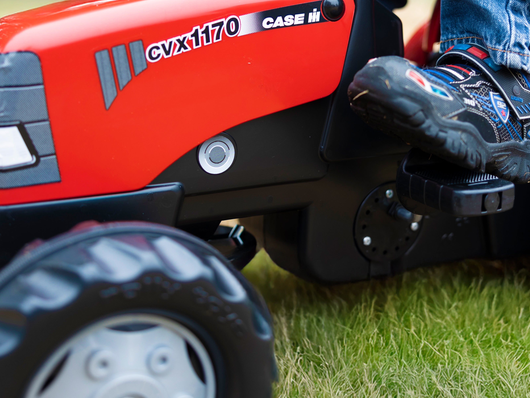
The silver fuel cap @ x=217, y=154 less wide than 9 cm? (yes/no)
yes
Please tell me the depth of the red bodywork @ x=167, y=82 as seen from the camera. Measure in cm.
88.8
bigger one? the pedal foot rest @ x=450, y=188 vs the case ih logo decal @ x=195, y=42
case ih logo decal
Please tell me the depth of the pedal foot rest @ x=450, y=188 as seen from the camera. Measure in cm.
90.9
